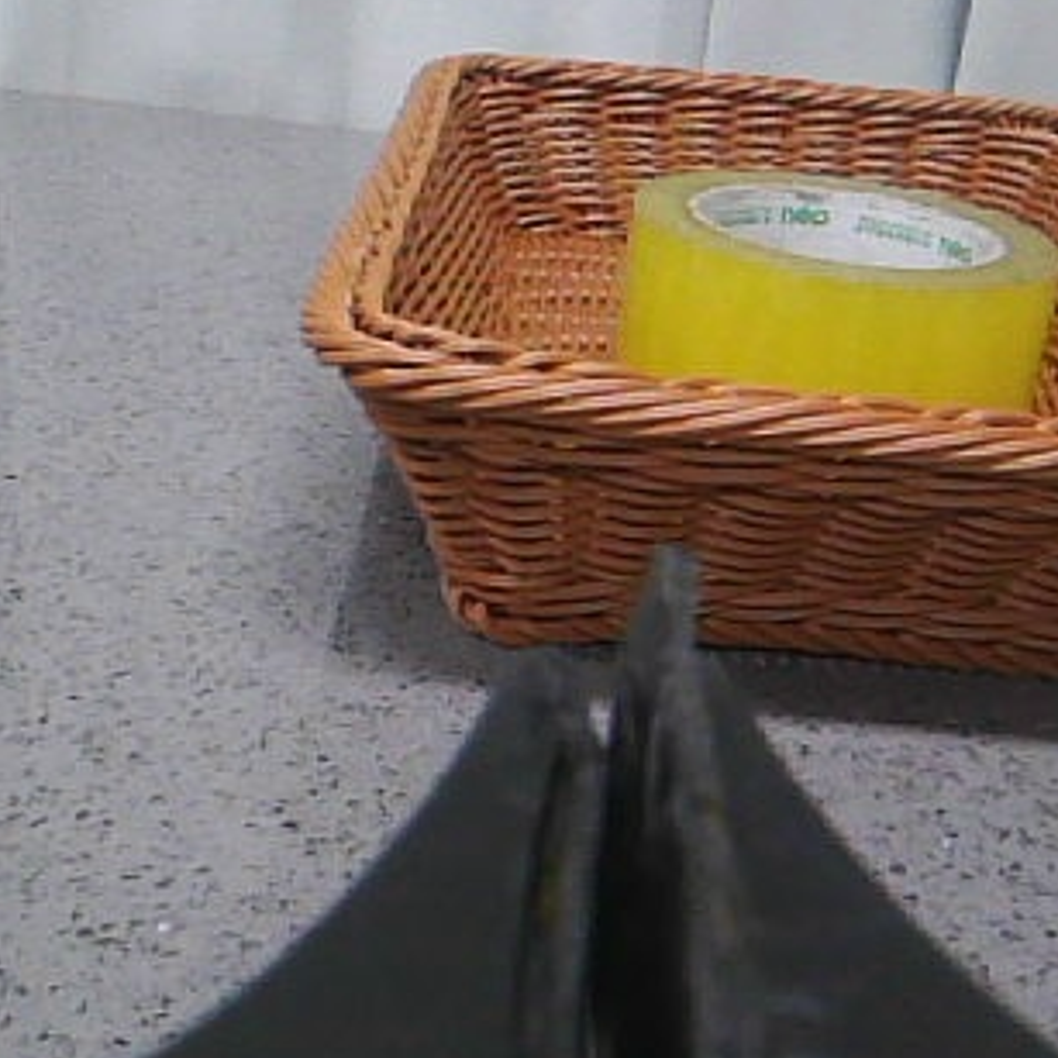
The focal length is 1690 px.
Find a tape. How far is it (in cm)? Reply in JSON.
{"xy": [770, 277], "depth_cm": 39.1}
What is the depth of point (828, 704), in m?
0.333
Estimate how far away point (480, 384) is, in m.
0.287
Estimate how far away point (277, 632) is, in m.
0.334
